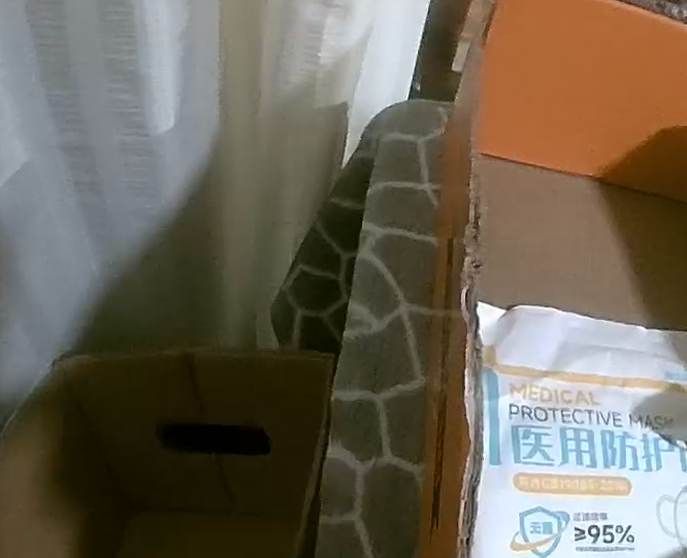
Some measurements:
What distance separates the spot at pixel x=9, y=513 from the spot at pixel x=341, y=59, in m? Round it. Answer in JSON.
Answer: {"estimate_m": 0.31}
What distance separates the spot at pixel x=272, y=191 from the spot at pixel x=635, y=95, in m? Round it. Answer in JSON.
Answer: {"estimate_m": 0.20}
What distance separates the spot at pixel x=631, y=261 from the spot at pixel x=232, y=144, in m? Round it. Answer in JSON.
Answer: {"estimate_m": 0.21}
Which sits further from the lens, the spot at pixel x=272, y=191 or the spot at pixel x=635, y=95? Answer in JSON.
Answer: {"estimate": "spot at pixel x=272, y=191"}
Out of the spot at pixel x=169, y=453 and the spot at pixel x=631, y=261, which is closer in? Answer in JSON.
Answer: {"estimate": "spot at pixel x=631, y=261"}
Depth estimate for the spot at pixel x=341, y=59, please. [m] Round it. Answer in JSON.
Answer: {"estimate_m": 0.29}
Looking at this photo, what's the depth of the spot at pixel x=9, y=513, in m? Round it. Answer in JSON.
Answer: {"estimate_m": 0.33}
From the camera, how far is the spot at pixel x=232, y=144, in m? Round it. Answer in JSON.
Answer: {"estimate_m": 0.34}
